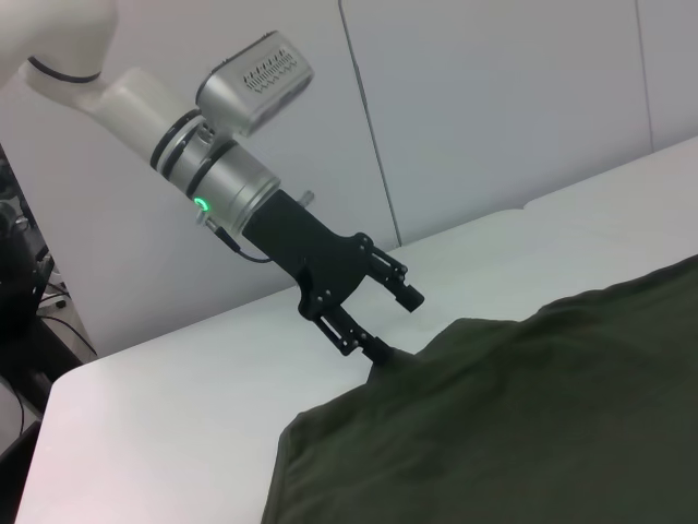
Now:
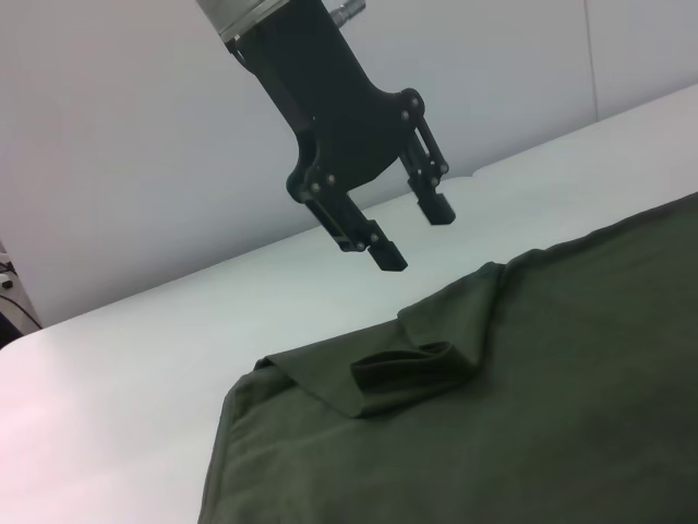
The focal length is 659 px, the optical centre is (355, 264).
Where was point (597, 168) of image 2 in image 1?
[655, 200]
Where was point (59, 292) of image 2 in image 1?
[115, 321]
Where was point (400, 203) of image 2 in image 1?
[450, 234]
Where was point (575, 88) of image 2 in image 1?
[629, 117]
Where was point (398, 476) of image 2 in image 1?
out of view
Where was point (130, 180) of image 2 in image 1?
[185, 213]
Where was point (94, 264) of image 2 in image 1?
[149, 295]
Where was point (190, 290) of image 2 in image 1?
[241, 322]
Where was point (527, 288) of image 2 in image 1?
[587, 329]
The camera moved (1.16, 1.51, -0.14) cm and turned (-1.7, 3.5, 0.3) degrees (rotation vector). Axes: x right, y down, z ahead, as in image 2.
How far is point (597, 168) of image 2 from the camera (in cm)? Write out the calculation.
Match in image 1: (655, 200)
Lens distortion: small
With the camera's turn undone = (655, 200) rotated by (1.7, -3.5, -0.3) degrees = (608, 181)
Parallax in y = 181 - 168 = 13 px
Pixels from centre = 181 - 264 = -83 px
Depth = (focal length * move down - pixels from centre * move ahead) / parallax = (659 * 1.51 - (-83) * (-0.14)) / 13 = (995.09 - 11.62) / 13 = 983.47 / 13 = 75.7 cm
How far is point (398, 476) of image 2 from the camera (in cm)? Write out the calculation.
Match in image 1: out of view, so can't triangulate
Depth: about 37.2 cm
